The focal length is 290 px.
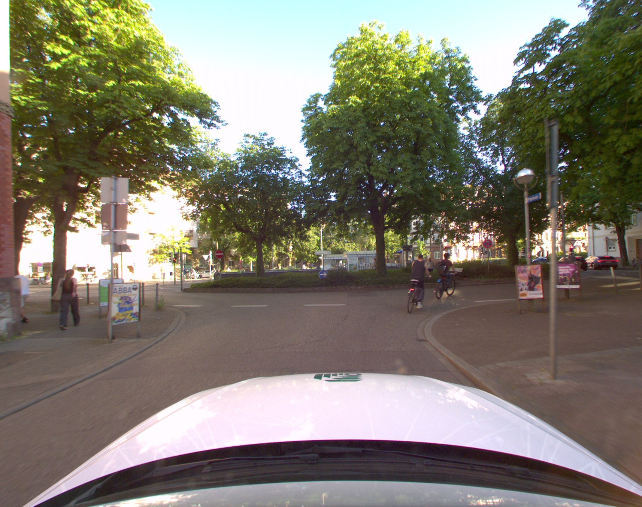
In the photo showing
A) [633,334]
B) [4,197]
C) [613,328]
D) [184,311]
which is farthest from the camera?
[184,311]

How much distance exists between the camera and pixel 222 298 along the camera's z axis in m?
14.9

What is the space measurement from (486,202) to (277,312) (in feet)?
63.4

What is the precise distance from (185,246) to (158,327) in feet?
156

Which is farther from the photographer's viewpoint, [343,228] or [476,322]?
[343,228]

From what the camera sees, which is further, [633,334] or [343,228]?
[343,228]

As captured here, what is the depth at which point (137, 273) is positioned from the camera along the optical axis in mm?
47970

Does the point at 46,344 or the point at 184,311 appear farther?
the point at 184,311

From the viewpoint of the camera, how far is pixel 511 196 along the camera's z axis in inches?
801

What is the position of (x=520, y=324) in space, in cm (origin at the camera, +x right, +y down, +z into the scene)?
(413, 146, 581)

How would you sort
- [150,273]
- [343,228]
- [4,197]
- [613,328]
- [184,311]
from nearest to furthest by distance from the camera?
[613,328], [4,197], [184,311], [343,228], [150,273]

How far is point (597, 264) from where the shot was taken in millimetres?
29634

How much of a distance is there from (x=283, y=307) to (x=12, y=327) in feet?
22.1

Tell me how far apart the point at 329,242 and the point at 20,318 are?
4987 centimetres

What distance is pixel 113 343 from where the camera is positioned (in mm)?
6357

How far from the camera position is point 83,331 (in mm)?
7734

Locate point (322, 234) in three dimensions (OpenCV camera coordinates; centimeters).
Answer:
(29, -335, 5399)

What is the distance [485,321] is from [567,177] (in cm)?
809

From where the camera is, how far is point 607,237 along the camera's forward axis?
3870 cm

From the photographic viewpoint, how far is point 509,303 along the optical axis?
28.9 feet

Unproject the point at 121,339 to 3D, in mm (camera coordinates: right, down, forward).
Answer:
(-4537, 1932, 6793)

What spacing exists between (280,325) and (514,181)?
7046mm

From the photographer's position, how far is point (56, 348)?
236 inches
